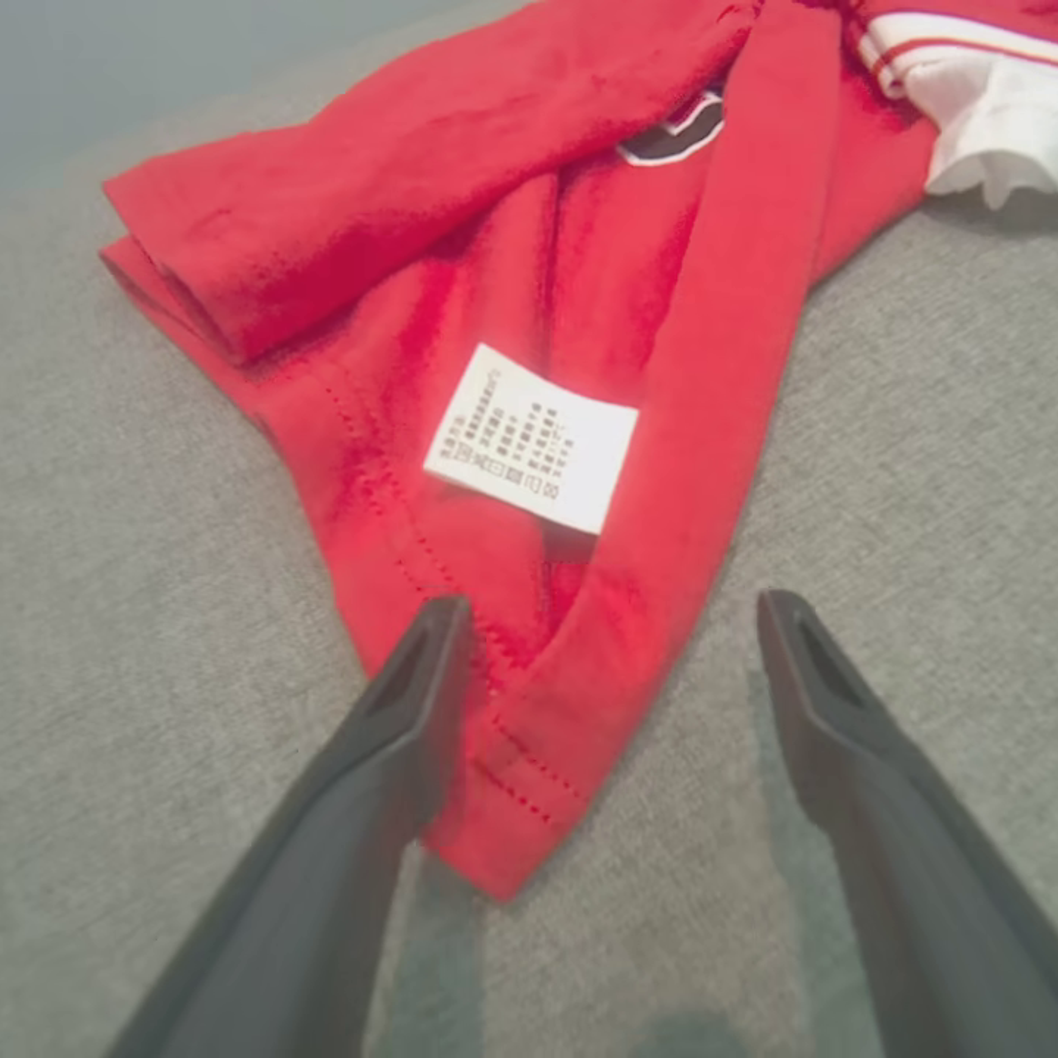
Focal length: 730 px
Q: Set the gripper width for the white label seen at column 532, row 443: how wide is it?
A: 3.3 centimeters
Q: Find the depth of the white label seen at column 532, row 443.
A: 13.2 centimeters
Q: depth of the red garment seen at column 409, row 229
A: 15.5 centimeters
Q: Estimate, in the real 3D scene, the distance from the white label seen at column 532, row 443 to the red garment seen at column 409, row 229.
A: 6.0 centimeters
